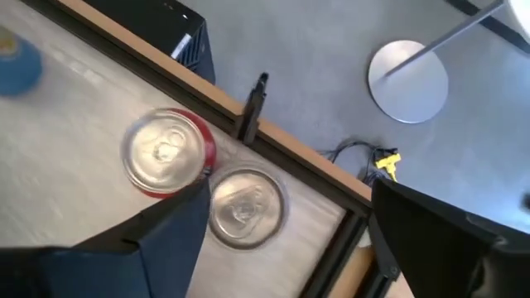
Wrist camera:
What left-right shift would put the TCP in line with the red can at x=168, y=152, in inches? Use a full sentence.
The off-center distance of the red can at x=168, y=152 from the gripper centerline is 2.9 in left.

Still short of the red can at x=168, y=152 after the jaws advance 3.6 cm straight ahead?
yes

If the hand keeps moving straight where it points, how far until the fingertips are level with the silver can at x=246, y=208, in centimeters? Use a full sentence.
In the gripper's forward direction, the gap from the tips to the silver can at x=246, y=208 measures 16.9 cm.

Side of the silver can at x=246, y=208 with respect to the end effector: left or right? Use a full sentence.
The silver can at x=246, y=208 is positioned to the gripper's left.

